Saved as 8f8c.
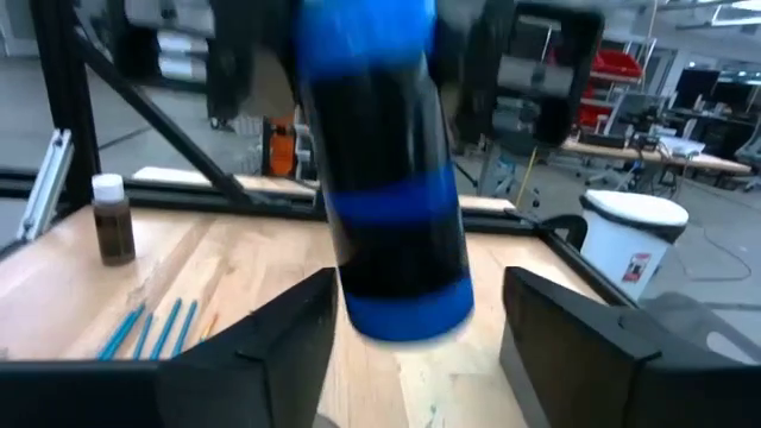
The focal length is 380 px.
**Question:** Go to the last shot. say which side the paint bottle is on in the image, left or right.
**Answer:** left

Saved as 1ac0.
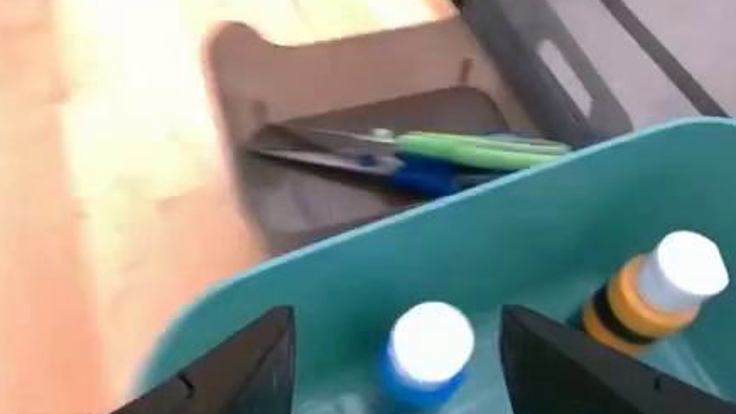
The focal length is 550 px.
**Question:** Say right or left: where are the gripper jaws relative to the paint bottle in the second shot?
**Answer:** left

